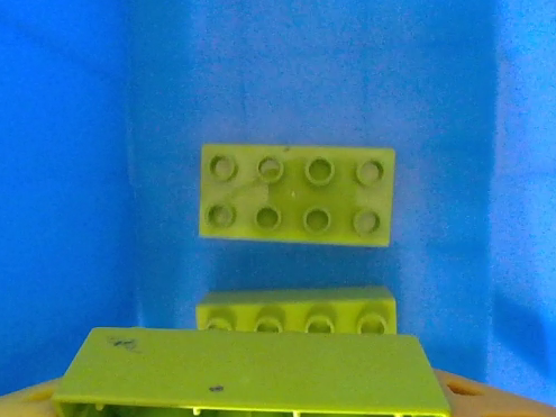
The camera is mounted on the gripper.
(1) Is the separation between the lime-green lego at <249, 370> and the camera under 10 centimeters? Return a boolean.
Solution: True
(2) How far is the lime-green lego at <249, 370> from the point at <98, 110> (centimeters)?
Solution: Roughly 9.6 centimeters.
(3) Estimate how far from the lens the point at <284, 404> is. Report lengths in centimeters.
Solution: It's roughly 6.7 centimeters from the lens.
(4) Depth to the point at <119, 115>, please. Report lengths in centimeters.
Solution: Maybe 14.8 centimeters.
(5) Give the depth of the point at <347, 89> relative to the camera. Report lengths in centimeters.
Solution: 15.4 centimeters, roughly.
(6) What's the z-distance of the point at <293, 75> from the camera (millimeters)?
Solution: That's 155 millimeters.
